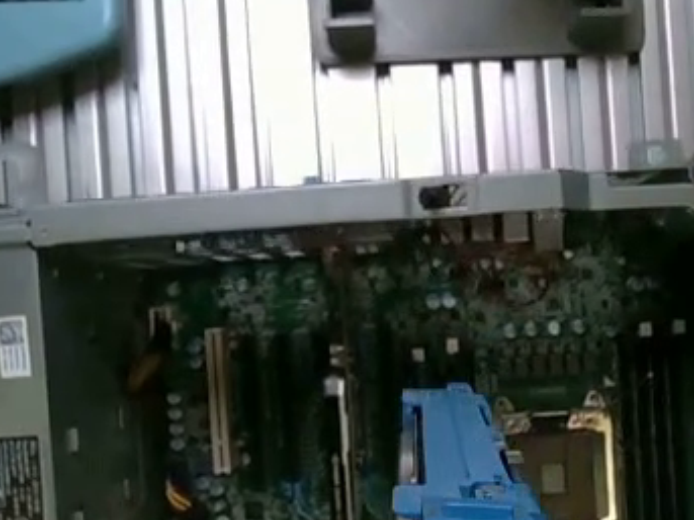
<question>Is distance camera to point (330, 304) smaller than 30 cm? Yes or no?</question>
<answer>No</answer>
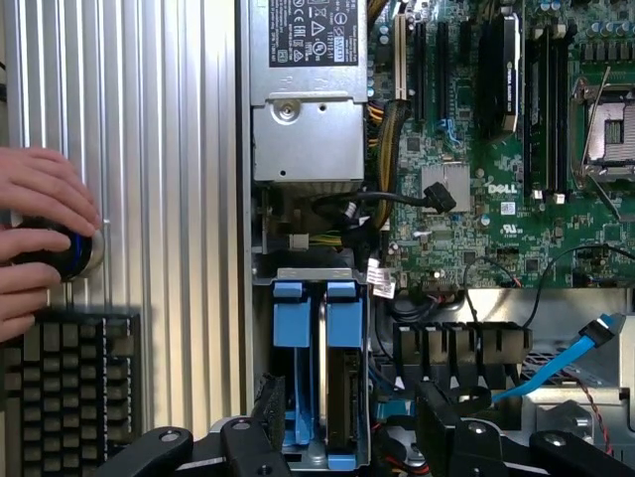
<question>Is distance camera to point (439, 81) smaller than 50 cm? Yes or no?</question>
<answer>Yes</answer>
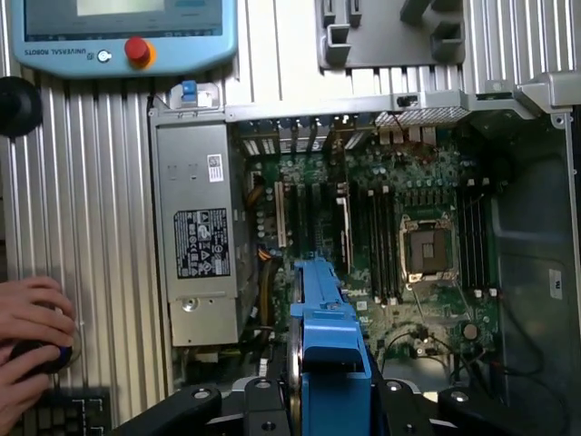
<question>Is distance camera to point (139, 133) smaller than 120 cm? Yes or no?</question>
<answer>Yes</answer>
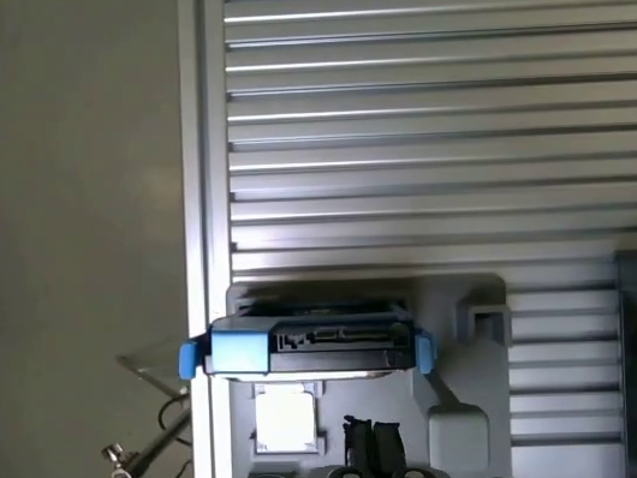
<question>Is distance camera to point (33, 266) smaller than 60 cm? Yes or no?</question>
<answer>No</answer>
